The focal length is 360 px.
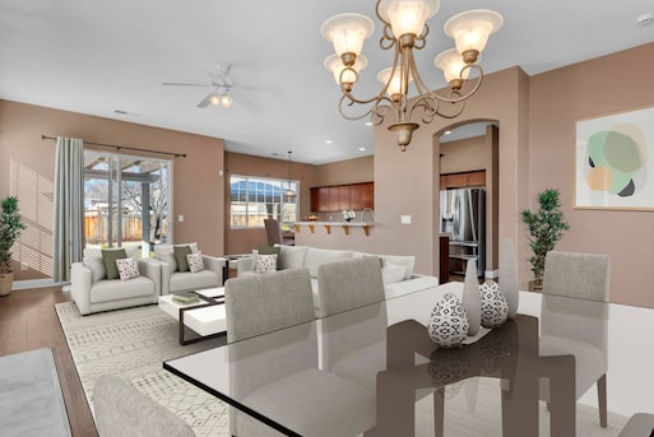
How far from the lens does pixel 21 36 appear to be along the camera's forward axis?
359 centimetres

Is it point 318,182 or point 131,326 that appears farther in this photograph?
point 318,182

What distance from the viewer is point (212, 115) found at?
6173 mm

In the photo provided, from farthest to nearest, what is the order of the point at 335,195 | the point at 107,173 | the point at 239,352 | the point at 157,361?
the point at 335,195 > the point at 107,173 > the point at 157,361 > the point at 239,352

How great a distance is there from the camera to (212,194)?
25.6 ft

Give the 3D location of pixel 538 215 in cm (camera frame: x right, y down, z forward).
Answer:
(227, -3, 386)

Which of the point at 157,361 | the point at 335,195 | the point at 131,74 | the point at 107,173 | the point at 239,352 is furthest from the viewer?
the point at 335,195

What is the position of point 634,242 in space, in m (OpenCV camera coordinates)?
(3.09, 0.24, 3.59)

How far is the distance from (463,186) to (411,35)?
579 cm

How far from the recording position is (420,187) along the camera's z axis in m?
4.95

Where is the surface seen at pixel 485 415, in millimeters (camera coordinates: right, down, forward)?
(450, 562, 1024)

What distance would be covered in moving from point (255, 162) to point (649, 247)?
837cm

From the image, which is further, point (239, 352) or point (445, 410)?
point (239, 352)

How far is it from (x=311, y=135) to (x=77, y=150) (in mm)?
4037

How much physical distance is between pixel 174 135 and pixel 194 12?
4.58 meters

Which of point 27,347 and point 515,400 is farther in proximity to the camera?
point 27,347

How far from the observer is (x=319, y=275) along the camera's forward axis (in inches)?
77.7

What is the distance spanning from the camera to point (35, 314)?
14.1ft

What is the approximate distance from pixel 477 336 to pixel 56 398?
2.57m

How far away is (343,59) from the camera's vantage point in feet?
6.84

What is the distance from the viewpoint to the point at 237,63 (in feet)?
13.2

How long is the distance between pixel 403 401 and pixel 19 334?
13.3ft

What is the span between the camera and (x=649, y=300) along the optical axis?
3.48 metres
